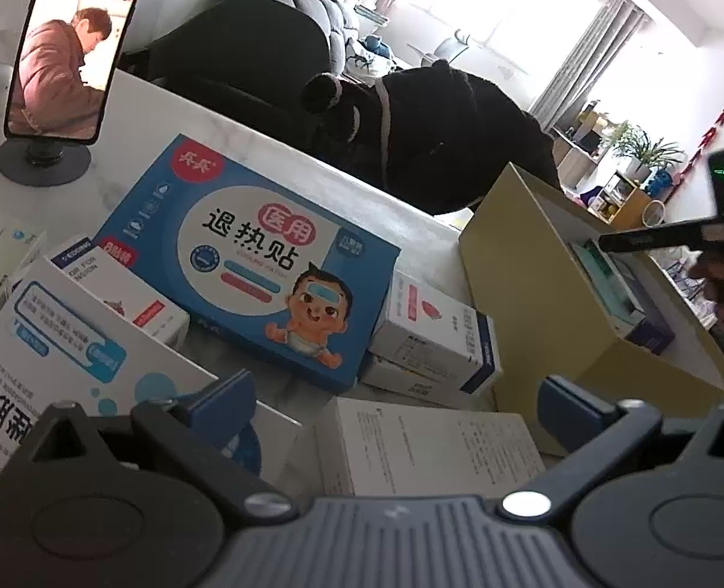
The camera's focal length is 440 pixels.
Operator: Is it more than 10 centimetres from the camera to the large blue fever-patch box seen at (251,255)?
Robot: yes
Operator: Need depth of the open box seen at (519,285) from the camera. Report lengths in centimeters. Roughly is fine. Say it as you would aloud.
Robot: thirty-five centimetres
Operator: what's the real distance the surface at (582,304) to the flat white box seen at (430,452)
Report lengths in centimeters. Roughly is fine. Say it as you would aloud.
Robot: fourteen centimetres
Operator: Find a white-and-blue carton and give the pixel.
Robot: (84,369)
